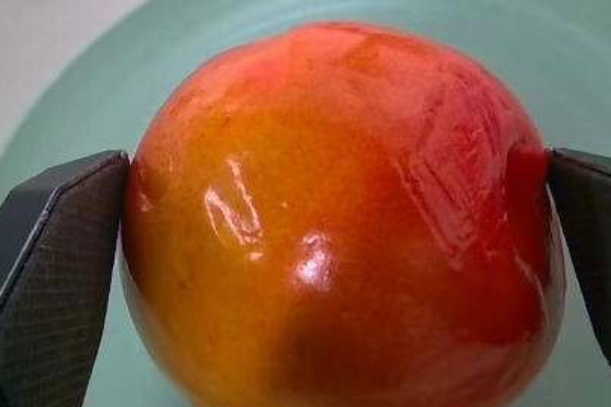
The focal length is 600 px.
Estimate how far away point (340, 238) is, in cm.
7.4
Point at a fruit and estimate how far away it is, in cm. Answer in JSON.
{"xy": [341, 237], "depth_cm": 7.4}
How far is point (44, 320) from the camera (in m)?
0.07
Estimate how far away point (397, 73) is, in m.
0.09
